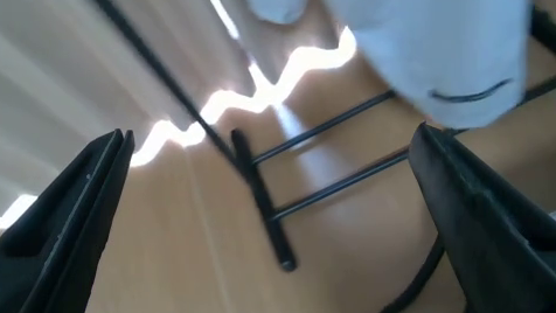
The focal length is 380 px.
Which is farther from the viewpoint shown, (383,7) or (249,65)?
(249,65)

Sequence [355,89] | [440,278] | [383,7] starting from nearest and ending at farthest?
[383,7] → [440,278] → [355,89]

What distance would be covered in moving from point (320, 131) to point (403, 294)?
40.1 centimetres

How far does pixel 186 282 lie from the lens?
0.860 metres

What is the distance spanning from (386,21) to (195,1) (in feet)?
1.178

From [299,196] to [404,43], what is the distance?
413 millimetres

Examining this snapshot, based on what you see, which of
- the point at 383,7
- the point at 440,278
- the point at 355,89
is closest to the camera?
the point at 383,7

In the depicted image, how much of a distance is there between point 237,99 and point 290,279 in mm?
487

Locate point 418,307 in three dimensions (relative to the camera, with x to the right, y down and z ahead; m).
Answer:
(0.252, 0.273, 0.709)

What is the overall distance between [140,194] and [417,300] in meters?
0.718

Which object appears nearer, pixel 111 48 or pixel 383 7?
pixel 383 7

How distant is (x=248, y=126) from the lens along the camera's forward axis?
1002 millimetres

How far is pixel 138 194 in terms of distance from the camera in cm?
102.4

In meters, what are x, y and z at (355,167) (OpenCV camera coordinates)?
(0.170, 0.024, 0.867)

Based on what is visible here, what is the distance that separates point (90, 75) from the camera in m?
0.782

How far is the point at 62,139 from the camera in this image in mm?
901

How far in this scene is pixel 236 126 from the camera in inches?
39.82

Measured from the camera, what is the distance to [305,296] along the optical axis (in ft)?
2.544

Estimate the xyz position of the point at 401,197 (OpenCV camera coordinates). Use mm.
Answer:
(250, 85, 807)

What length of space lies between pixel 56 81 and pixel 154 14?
0.824 feet

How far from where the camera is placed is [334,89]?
3.203ft

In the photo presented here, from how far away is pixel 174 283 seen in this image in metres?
0.868
